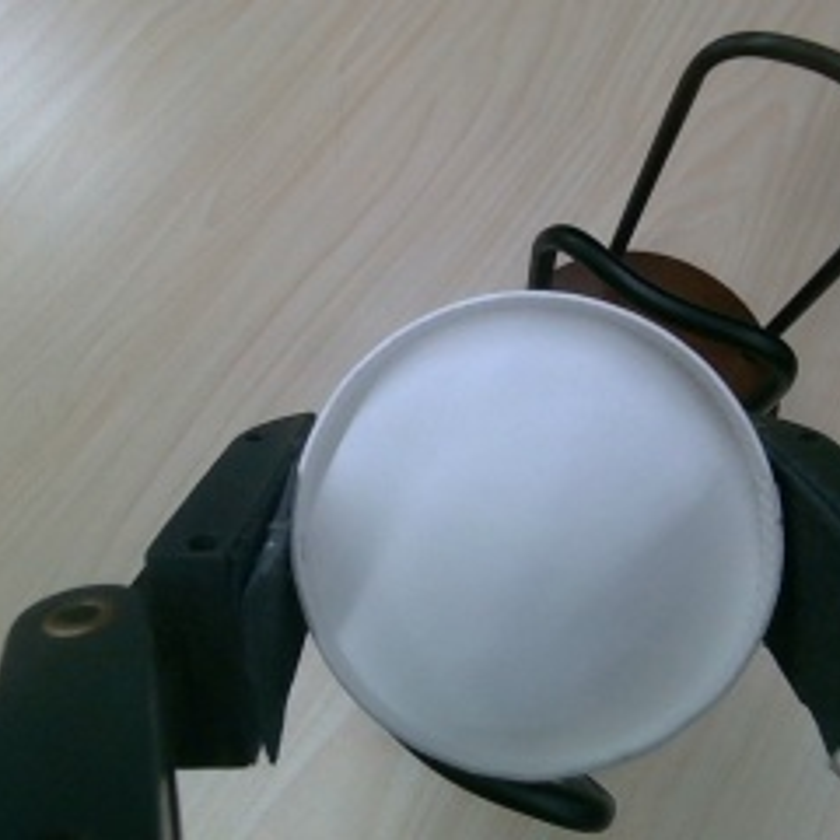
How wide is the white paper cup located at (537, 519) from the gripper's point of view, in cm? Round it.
5 cm

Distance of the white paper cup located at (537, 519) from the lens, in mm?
83 mm

